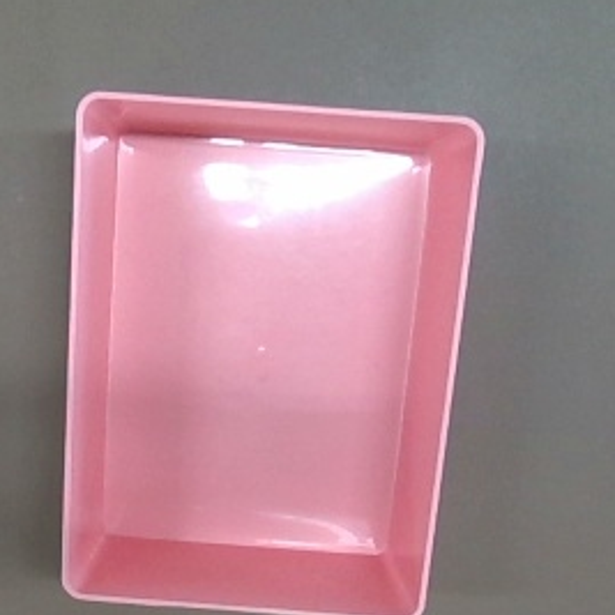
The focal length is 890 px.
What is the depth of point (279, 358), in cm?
65.6
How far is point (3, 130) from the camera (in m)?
0.622
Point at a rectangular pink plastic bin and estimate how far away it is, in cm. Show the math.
Location: (272, 254)
Edge pixels: (245, 608), (282, 107)
Size in the image = √((282 - 245)² + (608 - 107)²) = 502 px
Real size ≈ 32.8 cm
Distance from the camera = focal length × real size / size in the image = 890 × 32.8 / 502 = 58.2 cm
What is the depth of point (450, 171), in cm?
58.1
